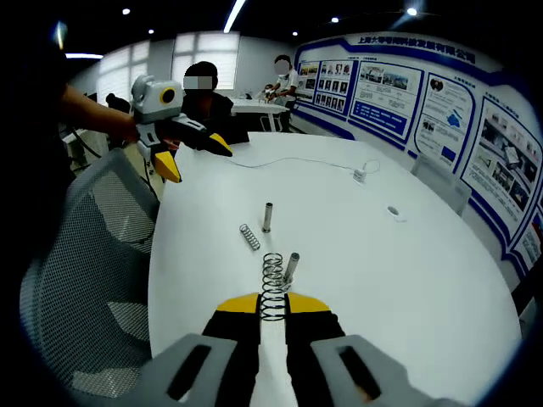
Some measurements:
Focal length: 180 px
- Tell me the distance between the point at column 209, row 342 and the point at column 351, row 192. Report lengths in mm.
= 517
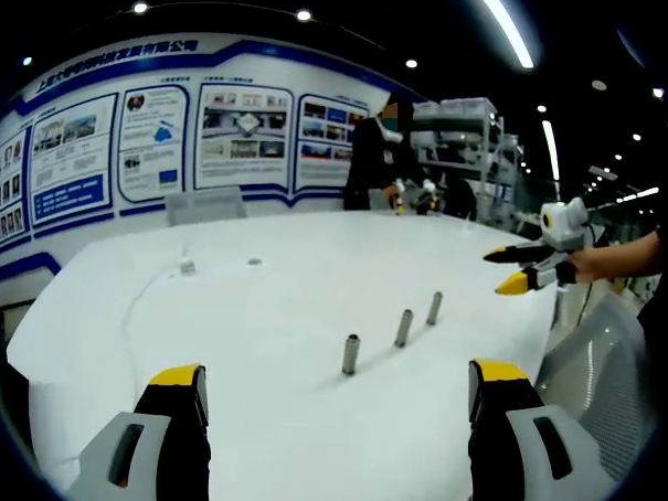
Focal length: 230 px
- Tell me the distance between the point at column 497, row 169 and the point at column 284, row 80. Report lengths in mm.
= 2673
